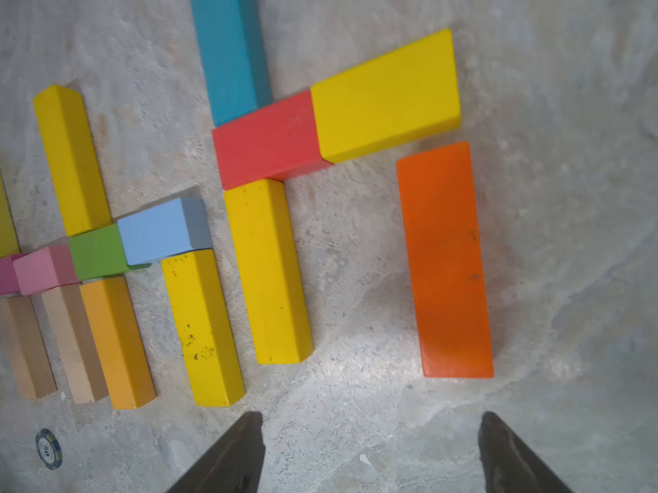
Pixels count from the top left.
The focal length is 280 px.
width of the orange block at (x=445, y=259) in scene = 0.029 m.
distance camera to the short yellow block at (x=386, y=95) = 0.116 m.
